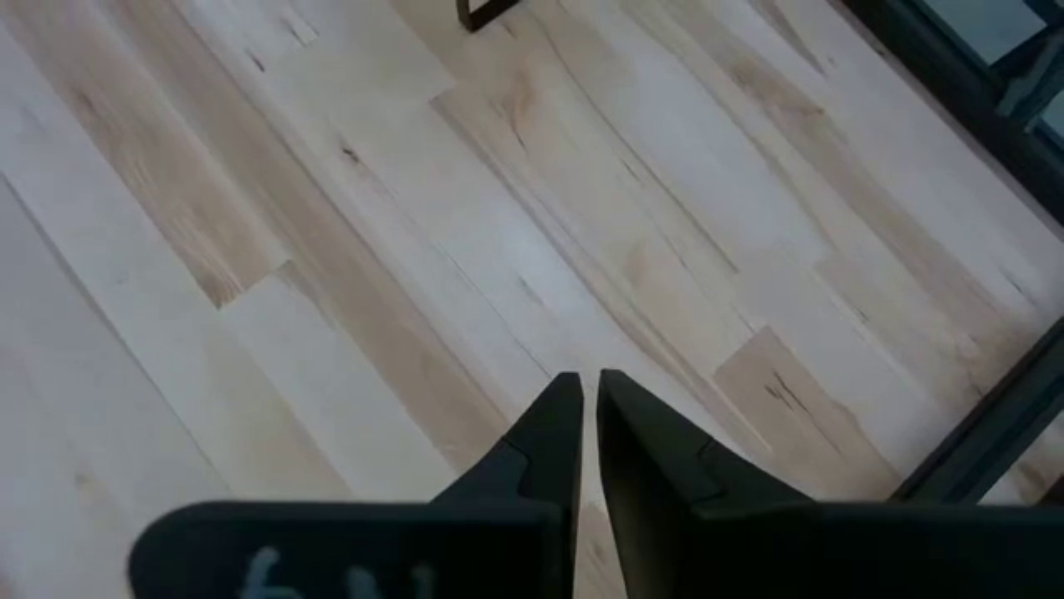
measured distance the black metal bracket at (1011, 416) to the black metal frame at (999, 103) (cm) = 17.8
